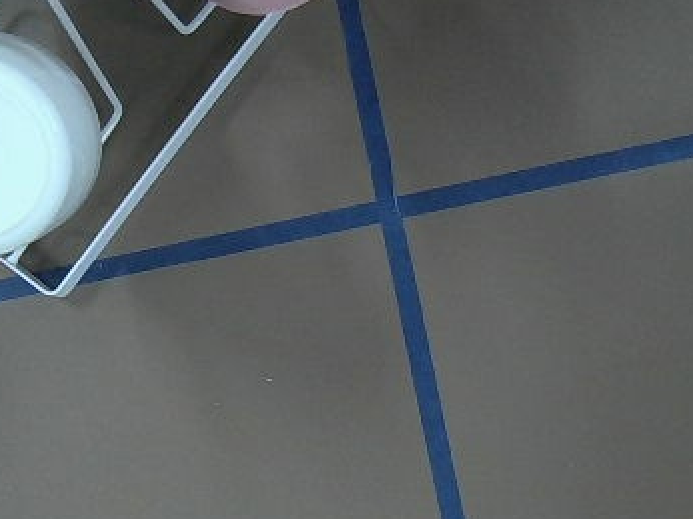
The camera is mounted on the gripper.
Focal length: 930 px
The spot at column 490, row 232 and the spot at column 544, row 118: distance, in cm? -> roughly 5.4 centimetres
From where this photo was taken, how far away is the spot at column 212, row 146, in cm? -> roughly 41.6 centimetres
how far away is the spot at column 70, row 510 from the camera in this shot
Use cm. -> roughly 39.9 centimetres
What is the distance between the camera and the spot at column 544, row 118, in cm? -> roughly 41.6 centimetres
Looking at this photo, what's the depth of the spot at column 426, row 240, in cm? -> roughly 41.1 centimetres
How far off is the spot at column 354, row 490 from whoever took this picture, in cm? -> roughly 39.9 centimetres
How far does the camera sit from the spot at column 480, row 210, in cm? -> roughly 41.2 centimetres
